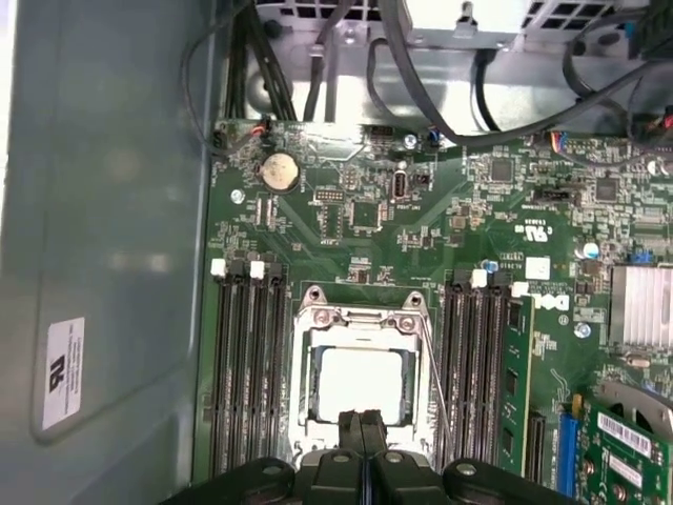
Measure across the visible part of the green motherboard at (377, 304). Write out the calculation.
Real span: about 22.6 cm
Opposite edges: (202, 301), (610, 309)
Span in pixels = sqrt((610 - 202)^2 + (309 - 301)^2) = 408 px
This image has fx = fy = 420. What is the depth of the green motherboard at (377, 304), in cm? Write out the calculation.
Distance from the camera = focal length * real span / span in pixels = 420 * 22.6 / 408 = 23.3 cm
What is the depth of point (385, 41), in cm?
23.9
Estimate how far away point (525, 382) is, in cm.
19.7
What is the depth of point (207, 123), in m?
0.23
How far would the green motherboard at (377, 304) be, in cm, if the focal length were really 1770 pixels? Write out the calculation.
Distance from the camera = focal length * real span / span in pixels = 1770 * 22.6 / 408 = 98.0 cm
